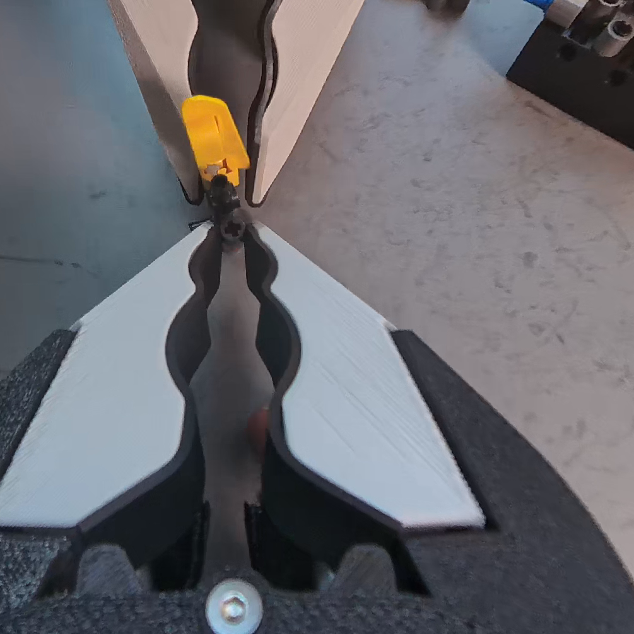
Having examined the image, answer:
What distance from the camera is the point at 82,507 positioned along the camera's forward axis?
2.47 inches

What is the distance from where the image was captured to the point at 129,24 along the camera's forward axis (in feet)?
0.39

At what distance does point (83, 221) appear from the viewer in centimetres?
16.2

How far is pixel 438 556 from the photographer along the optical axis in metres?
0.07

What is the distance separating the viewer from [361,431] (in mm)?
79

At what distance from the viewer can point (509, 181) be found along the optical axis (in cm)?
17.9

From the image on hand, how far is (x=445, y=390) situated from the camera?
0.288ft

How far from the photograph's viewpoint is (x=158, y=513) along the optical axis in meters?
0.07
